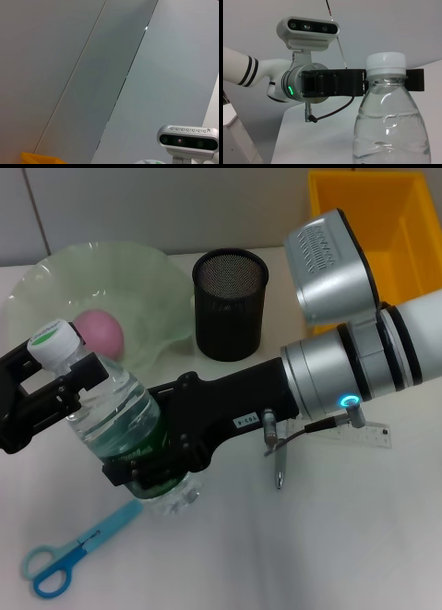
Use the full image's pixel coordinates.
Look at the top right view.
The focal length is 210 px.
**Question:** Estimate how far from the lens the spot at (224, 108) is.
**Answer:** 1.525 m.

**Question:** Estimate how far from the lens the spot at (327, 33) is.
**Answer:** 0.277 m.

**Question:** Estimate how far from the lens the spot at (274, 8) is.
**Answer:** 0.604 m.

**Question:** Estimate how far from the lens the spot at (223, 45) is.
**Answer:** 0.622 m.

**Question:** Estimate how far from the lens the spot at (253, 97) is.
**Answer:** 0.695 m.

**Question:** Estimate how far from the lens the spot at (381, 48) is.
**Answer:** 0.685 m.

